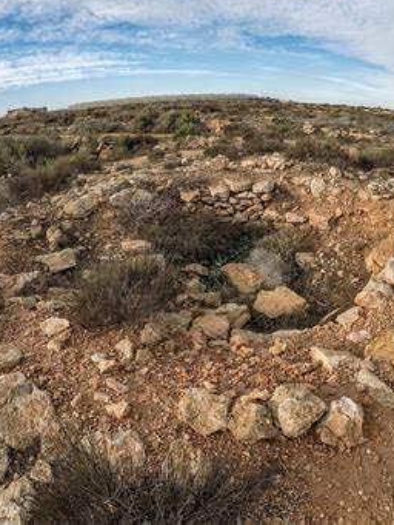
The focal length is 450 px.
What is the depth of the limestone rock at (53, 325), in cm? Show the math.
Edges: (41, 331), (69, 320)
Physical size ≈ 28.4 cm
Apparent size = √((69 − 41)² + (331 − 320)²) = 30 px
Distance = focal length × physical size ÷ apparent size = 450 × 28.4 ÷ 30 = 426.0 cm
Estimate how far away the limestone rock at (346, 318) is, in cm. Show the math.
Edges: (338, 324), (360, 308)
Physical size ≈ 27.4 cm
Apparent size = √((360 − 338)² + (324 − 308)²) = 27 px
Distance = focal length × physical size ÷ apparent size = 450 × 27.4 ÷ 27 = 456.7 cm
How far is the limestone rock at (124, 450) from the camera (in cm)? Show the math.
Edges: (107, 449), (145, 449)
Physical size ≈ 26.2 cm
Apparent size = 145 − 107 = 38 px
Distance = focal length × physical size ÷ apparent size = 450 × 26.2 ÷ 38 = 310.3 cm
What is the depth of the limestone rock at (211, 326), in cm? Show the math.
Edges: (192, 323), (230, 329)
Physical size ≈ 39.5 cm
Apparent size = √((230 − 192)² + (329 − 323)²) = 38 px
Distance = focal length × physical size ÷ apparent size = 450 × 39.5 ÷ 38 = 467.8 cm
